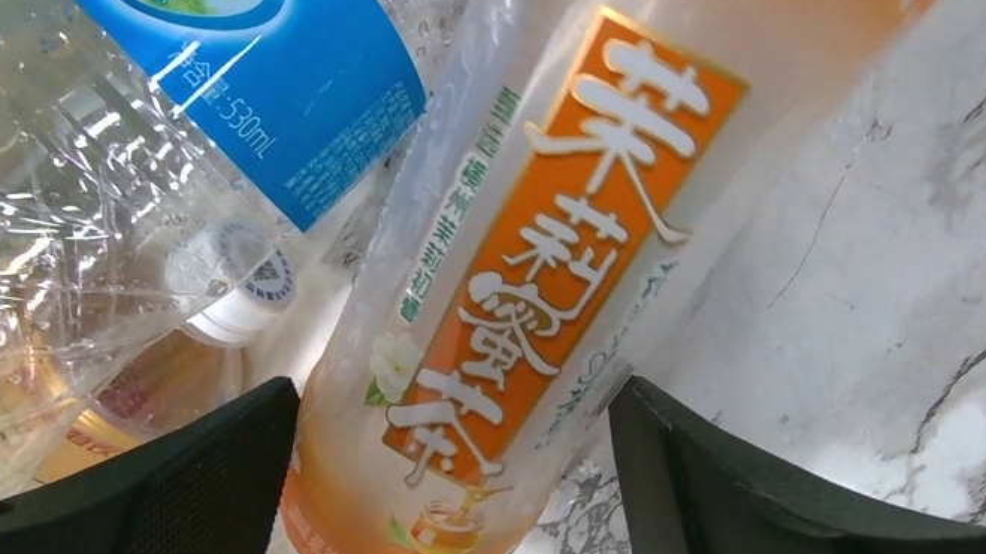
Operator: To bring the white cap at (238, 317) toward the bottle at (652, 58), should the gripper drag it leftward in the image?
Robot: no
Operator: Does the white cap at (238, 317) fall short of being as far from the camera as the bottle at (652, 58)?
Robot: no
Operator: If they were exactly equal in size, which would fill less of the frame: the white cap at (238, 317) or the bottle at (652, 58)?
Robot: the white cap
Operator: Which way should I slide the picture under the crop box to centre the bottle at (652, 58), right or left?
Robot: left
Operator: A scan reads the image's pixels row by row starting from the bottom. Which does it reach first, the bottle at (652, 58) or the white cap at (238, 317)?
Robot: the white cap
